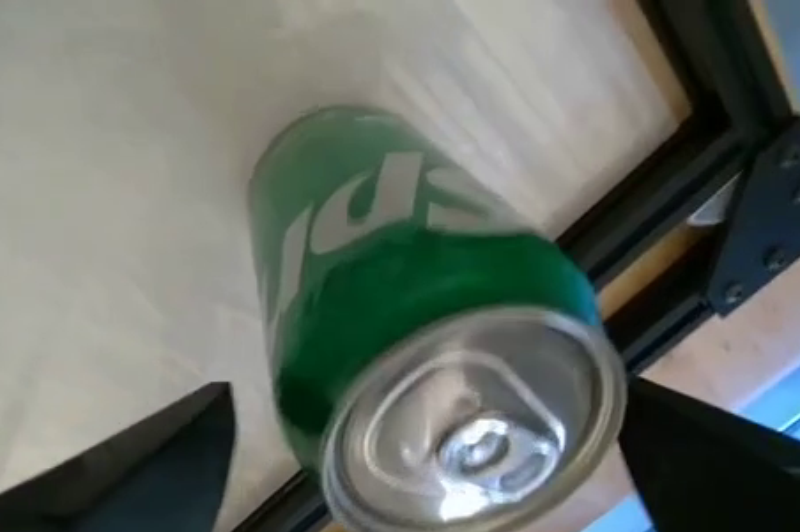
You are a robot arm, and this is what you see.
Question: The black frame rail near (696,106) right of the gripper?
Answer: yes

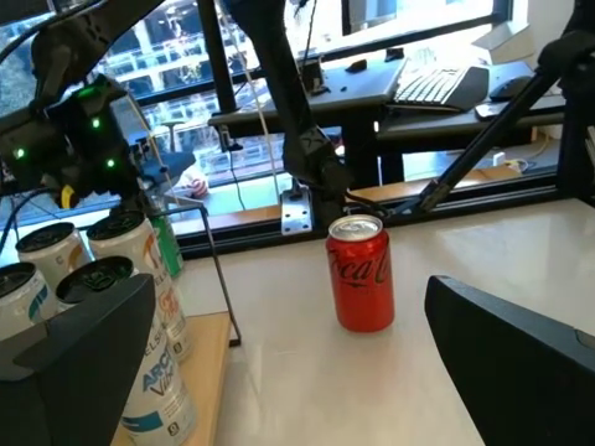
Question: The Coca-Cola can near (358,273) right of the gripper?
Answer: yes

